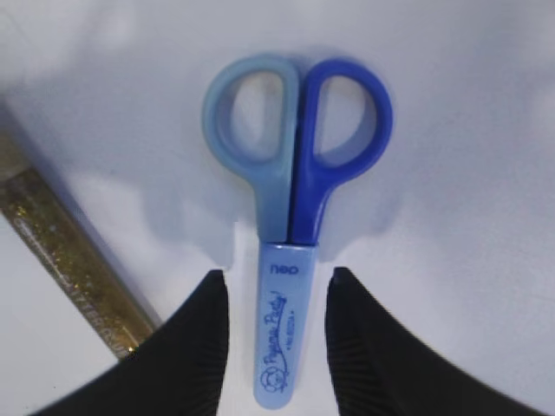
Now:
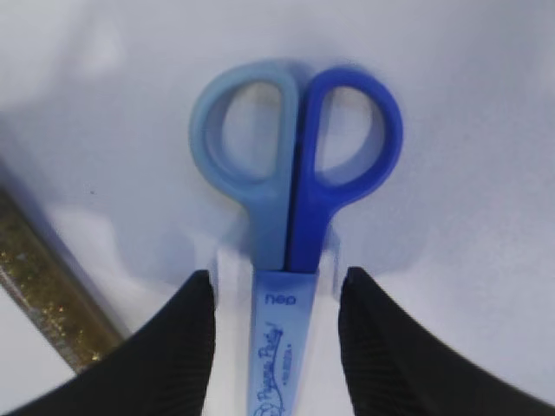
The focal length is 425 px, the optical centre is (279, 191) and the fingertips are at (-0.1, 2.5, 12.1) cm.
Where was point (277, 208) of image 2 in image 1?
[281, 186]
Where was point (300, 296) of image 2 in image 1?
[302, 267]
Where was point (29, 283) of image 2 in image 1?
[59, 252]
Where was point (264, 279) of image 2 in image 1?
[269, 251]
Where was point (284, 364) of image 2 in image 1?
[288, 330]
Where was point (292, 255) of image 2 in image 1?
[295, 229]
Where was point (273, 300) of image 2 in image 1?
[278, 270]
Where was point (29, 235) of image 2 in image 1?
[59, 210]
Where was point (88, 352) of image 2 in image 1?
[111, 316]
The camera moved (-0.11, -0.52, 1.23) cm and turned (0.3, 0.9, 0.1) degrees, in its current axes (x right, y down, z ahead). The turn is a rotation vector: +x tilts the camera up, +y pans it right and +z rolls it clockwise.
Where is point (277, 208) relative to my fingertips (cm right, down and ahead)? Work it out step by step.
Same point in image 1: (281, 186)
Lens distortion: small
With the camera's turn undone = (281, 186) rotated by (-0.3, -0.9, -0.1) degrees = (274, 188)
Disparity in y = 188 - 208 = -20 px
Pixels from centre = 188 - 191 = -3 px
Depth = (focal length * move down - pixels from centre * move ahead) / disparity = (425 * (-0.52) - (-3) * 1.23) / (-20) = (-221 - (-3.69)) / (-20) = -217.31 / (-20) = 10.9 cm
Right of the camera = (x - centre x) * depth / focal length = (277 - 279) * 10.9 / 425 = -0.1 cm
Down from the camera = (y - centre y) * depth / focal length = (208 - 191) * 10.9 / 425 = 0.4 cm
Offset = (right, down, depth) - fingertips = (-0.1, 0.4, 10.9) - (-0.1, 2.5, 12.1) = (0.0, -2.1, -1.2) cm
Would the fingertips close on that exact spot? no
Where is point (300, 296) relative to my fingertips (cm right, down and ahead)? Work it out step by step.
Same point in image 1: (302, 267)
Lens distortion: small
With the camera's turn undone = (302, 267) rotated by (-0.3, -0.9, -0.1) degrees = (295, 269)
Disparity in y = 269 - 296 = -27 px
Pixels from centre = 269 - 191 = 78 px
Depth = (focal length * move down - pixels from centre * move ahead) / disparity = (425 * (-0.52) - 78 * 1.23) / (-27) = (-221 - 95.94) / (-27) = -316.94 / (-27) = 11.7 cm
Right of the camera = (x - centre x) * depth / focal length = (300 - 279) * 11.7 / 425 = 0.6 cm
Down from the camera = (y - centre y) * depth / focal length = (296 - 191) * 11.7 / 425 = 2.9 cm
Offset = (right, down, depth) - fingertips = (0.6, 2.9, 11.7) - (-0.1, 2.5, 12.1) = (0.7, 0.4, -0.4) cm
Would the fingertips close on that exact spot? yes
